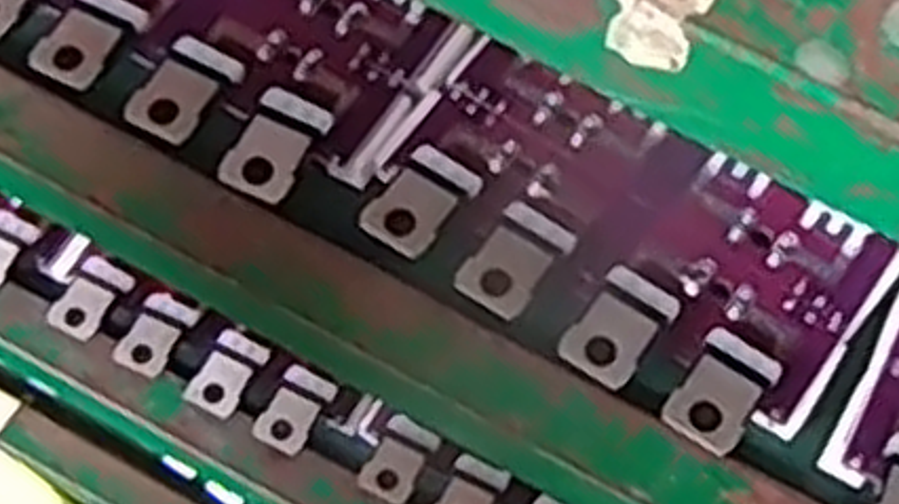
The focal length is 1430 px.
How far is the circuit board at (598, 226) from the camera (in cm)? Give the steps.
Edges: (415, 129), (832, 373)
Real span ~ 10.4 cm
Span in pixels = sqrt((832 - 415)**2 + (373 - 129)**2) = 483 px
Distance = focal length * real span / span in pixels = 1430 * 10.4 / 483 = 30.8 cm
